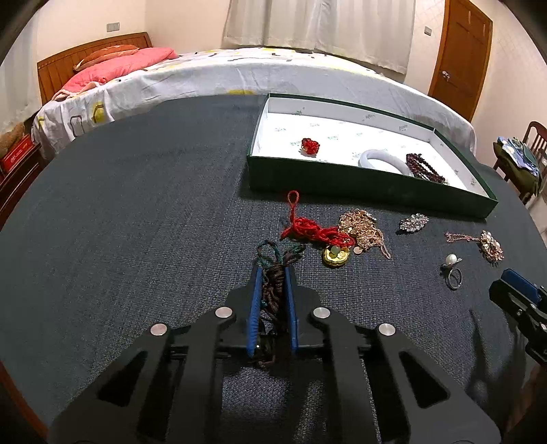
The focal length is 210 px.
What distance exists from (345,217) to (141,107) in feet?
2.238

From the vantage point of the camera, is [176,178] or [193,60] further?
[193,60]

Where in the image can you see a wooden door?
(462, 51)

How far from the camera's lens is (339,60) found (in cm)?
112.5

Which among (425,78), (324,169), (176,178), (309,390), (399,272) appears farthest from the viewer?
(425,78)

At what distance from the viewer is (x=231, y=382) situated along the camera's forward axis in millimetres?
84

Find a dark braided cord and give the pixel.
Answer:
(275, 290)

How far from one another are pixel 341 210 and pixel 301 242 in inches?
1.96

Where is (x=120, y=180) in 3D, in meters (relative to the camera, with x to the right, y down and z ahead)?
(-0.170, -0.045, 0.186)

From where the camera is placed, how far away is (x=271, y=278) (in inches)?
4.67

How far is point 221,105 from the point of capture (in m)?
0.348

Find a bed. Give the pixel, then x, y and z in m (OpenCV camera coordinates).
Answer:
[239, 72], at (-0.092, -0.400, 0.460)

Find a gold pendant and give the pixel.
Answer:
(318,234)

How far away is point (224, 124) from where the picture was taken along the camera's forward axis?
0.916ft

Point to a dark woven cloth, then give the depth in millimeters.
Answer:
[137, 205], 163 millimeters

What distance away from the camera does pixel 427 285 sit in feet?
0.412

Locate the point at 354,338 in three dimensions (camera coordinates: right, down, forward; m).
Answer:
(0.028, 0.041, 0.062)

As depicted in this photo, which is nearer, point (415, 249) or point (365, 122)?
point (415, 249)

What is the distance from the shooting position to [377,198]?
17.6 cm

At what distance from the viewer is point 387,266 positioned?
137 millimetres

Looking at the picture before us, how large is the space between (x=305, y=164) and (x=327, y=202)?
0.040m

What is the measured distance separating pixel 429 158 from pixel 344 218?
24.6cm
